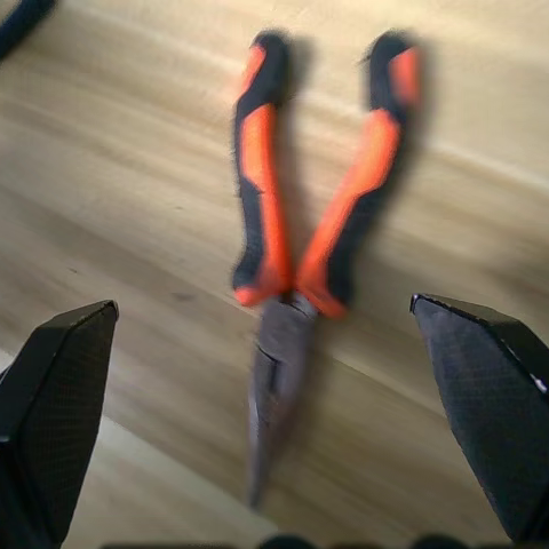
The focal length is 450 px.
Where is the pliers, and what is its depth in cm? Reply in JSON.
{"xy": [293, 297], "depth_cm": 14.2}
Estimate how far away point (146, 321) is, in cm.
16.4
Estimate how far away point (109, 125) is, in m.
0.179
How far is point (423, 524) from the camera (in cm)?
13.2
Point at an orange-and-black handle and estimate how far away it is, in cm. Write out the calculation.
Location: (323, 280)
Endpoints: (317, 308), (407, 38)
Size in the image = √((407 − 317)² + (308 − 38)²) = 285 px
Physical size ≈ 8.5 cm
Depth = focal length × physical size ÷ size in the image = 450 × 8.5 ÷ 285 = 13.4 cm
